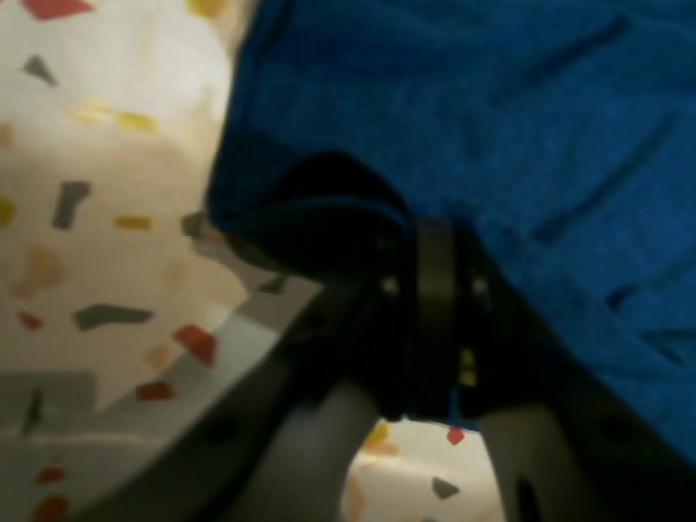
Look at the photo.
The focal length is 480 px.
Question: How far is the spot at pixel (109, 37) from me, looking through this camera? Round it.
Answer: Estimated at 16 centimetres.

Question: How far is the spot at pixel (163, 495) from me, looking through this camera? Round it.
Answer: Estimated at 6 centimetres.

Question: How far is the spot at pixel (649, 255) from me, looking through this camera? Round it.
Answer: Estimated at 17 centimetres.

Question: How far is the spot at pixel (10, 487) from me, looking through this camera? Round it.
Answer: Estimated at 14 centimetres.

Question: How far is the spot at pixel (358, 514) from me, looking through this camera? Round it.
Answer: Estimated at 15 centimetres.

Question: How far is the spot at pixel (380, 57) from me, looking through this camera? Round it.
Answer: Estimated at 16 centimetres.

